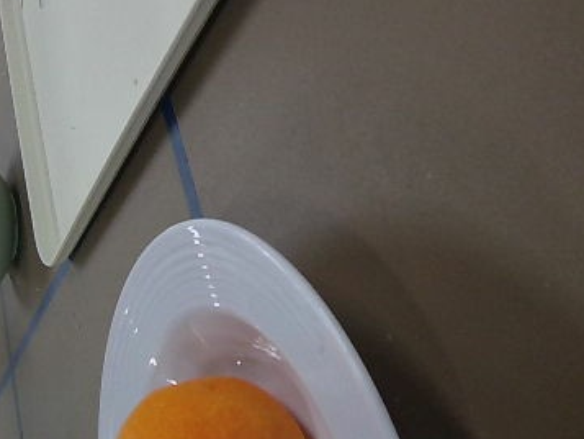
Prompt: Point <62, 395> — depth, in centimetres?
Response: 51.8

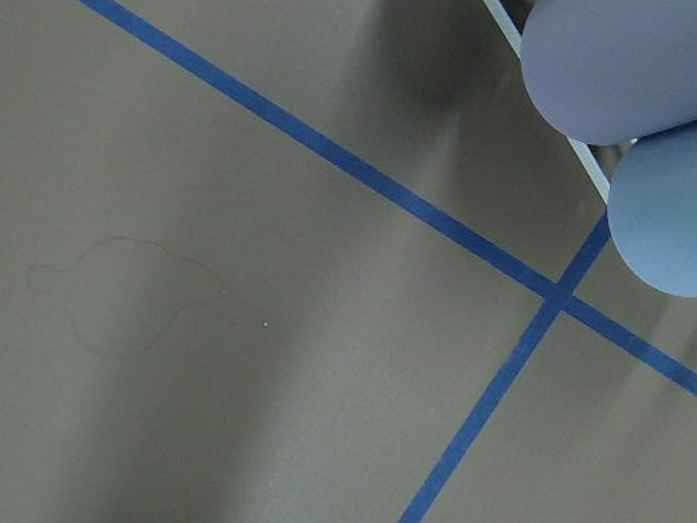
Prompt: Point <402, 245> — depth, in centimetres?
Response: 35.3

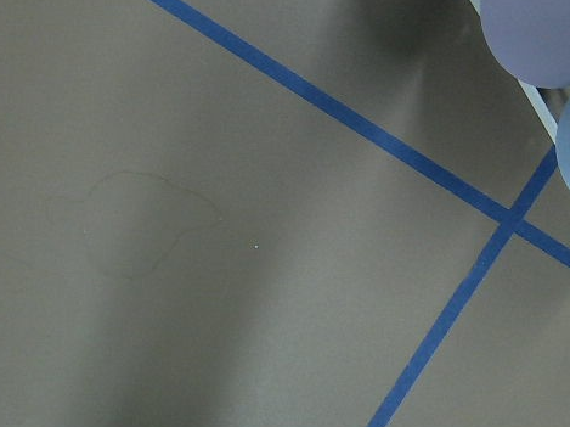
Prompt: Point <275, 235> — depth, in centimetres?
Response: 34.6

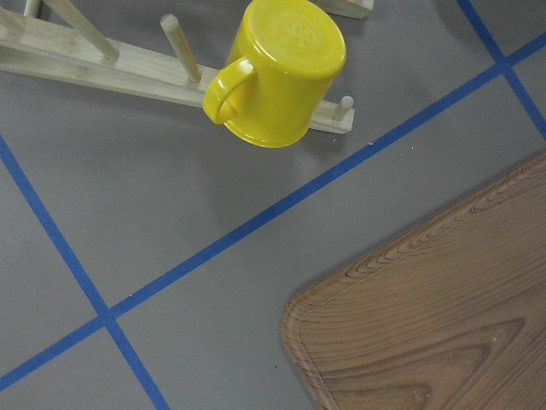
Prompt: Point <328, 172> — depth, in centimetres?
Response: 33.6

